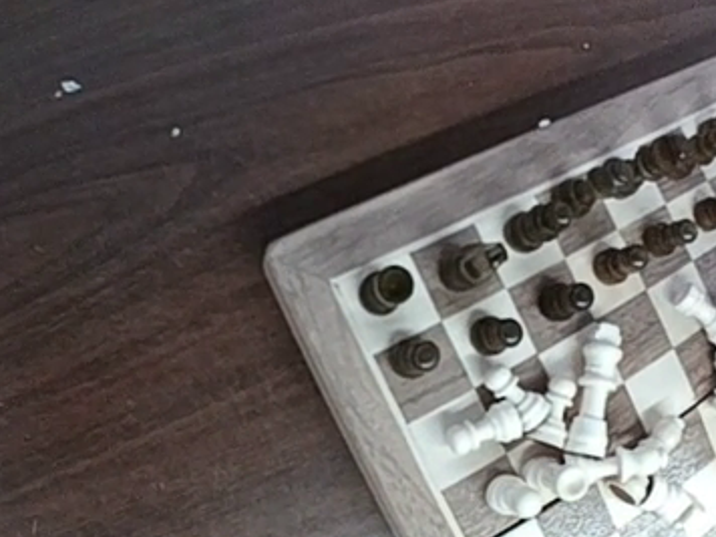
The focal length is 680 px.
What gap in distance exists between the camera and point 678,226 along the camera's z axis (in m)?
0.264

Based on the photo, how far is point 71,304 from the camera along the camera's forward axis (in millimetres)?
266

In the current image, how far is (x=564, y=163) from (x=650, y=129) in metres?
0.053

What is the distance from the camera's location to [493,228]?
275 mm

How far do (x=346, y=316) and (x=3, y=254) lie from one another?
14.9 centimetres

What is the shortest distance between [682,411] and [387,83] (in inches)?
7.95

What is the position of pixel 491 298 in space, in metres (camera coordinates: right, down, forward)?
(0.054, 0.012, 0.270)

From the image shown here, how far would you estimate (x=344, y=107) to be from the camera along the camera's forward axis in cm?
29.8

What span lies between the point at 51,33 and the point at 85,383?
0.159m

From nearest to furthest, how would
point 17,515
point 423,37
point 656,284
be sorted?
point 17,515 → point 656,284 → point 423,37

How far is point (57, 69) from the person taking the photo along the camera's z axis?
278 mm

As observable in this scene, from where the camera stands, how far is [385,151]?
29.8cm

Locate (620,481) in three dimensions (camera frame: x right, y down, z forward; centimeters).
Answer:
(10.3, 8.6, 24.7)

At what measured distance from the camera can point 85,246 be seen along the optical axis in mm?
270

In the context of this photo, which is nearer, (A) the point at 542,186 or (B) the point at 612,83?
(A) the point at 542,186

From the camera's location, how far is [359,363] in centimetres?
25.7

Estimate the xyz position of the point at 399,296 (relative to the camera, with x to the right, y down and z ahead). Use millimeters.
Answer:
(15, 10, 252)

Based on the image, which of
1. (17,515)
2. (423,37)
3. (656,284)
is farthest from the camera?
(423,37)

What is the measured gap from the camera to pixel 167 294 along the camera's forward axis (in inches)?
10.77

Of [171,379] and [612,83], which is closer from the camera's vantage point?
[171,379]

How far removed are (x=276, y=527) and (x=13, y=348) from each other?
132mm

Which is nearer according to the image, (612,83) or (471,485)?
(471,485)

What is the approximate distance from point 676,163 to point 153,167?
0.768ft
